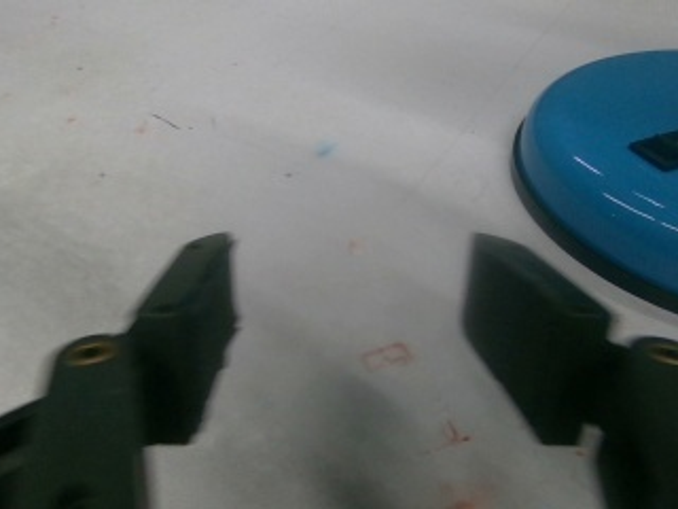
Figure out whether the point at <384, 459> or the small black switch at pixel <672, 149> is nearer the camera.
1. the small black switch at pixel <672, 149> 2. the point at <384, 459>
2. the point at <384, 459>
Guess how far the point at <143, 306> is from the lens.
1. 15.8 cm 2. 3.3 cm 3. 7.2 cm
3. 7.2 cm
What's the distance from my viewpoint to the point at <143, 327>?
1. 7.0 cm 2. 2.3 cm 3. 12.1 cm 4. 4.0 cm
1. 7.0 cm
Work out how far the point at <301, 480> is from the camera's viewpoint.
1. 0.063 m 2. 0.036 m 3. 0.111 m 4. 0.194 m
3. 0.111 m
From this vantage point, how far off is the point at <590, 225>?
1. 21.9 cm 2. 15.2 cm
2. 15.2 cm
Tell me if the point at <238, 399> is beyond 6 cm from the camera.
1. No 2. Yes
2. Yes
